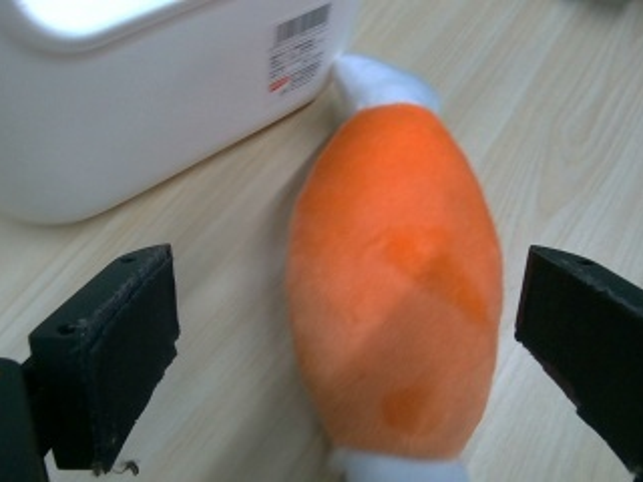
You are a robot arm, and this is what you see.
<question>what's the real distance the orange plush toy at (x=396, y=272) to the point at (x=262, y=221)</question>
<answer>7.5 cm</answer>
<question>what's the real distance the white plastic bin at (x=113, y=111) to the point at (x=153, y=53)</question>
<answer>2.2 cm</answer>
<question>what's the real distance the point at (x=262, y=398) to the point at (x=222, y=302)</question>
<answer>4.0 cm</answer>
